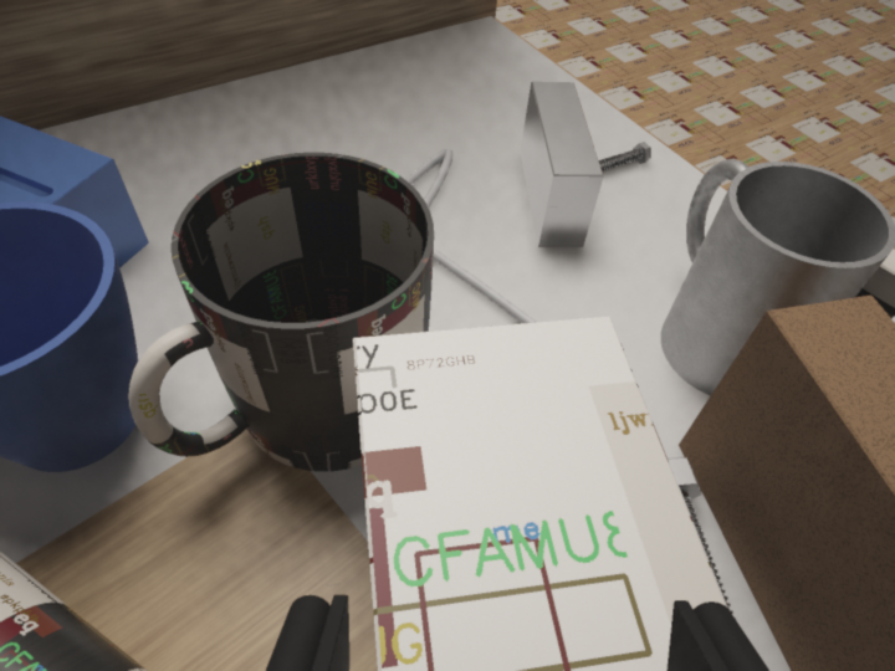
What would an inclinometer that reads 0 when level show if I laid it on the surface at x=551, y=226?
90 degrees

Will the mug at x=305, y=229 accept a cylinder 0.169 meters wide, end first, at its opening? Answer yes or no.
No

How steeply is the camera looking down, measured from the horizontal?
51 degrees

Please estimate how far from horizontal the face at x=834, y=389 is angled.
1 degree

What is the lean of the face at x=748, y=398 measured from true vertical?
0 degrees

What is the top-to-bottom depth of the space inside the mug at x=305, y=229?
0.102 meters

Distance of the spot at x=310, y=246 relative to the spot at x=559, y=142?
0.160 meters

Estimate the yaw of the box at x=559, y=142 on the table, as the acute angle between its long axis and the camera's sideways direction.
87 degrees

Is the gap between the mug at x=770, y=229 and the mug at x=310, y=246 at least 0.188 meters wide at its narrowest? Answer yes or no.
No

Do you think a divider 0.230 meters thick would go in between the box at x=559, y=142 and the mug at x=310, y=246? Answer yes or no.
No

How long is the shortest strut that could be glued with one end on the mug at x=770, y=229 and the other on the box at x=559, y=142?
0.049 meters

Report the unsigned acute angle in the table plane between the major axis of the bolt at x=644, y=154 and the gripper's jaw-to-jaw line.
28 degrees

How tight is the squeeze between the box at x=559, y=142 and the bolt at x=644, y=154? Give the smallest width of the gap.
0.016 meters

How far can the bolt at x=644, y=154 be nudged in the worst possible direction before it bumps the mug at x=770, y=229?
0.090 meters

